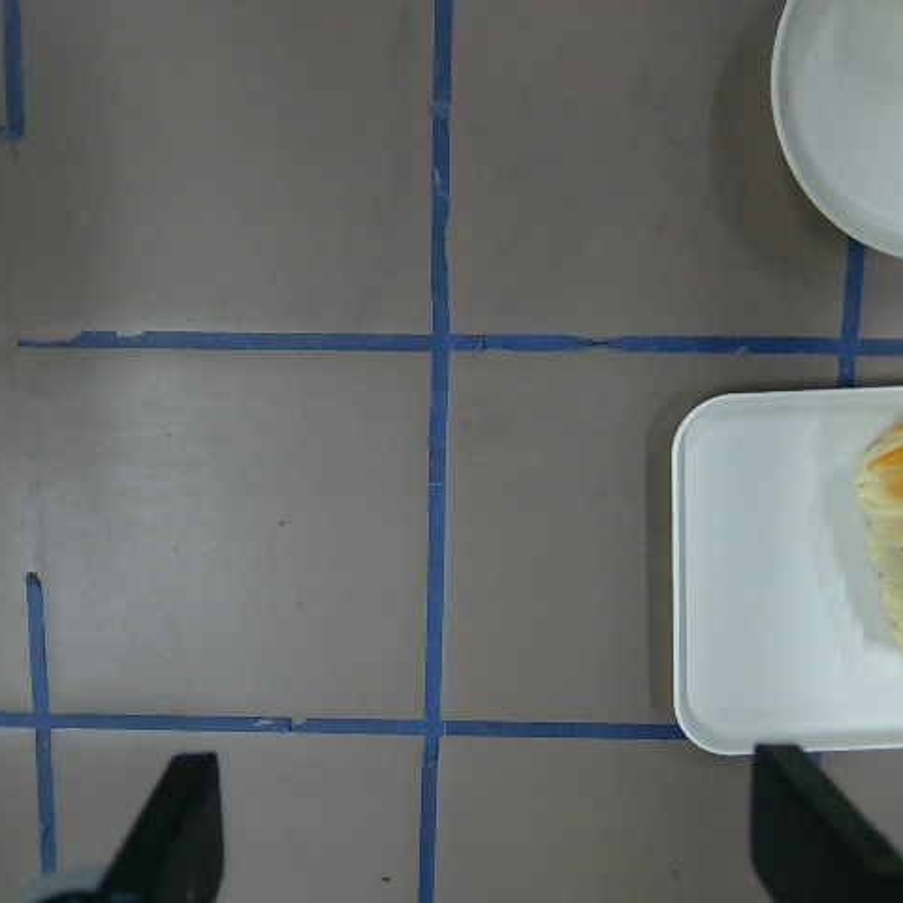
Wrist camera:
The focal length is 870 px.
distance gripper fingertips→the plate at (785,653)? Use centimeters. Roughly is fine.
44
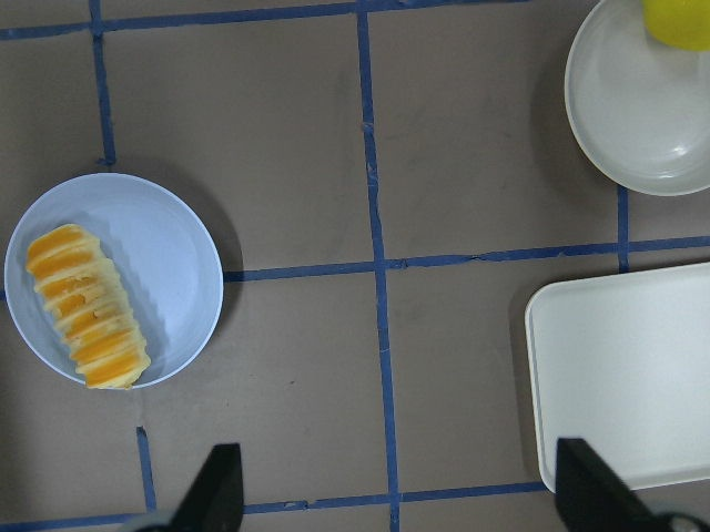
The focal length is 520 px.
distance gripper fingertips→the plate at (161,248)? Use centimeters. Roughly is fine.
39
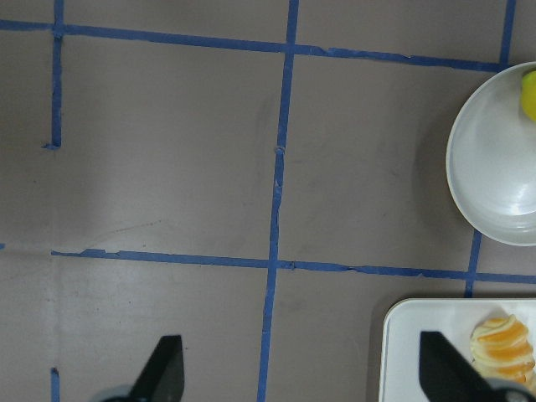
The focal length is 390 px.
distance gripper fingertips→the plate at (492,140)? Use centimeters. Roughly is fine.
39
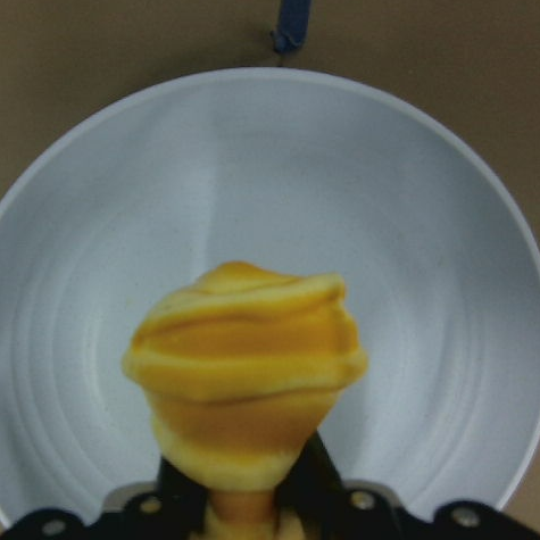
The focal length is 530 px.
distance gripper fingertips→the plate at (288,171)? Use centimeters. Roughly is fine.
10
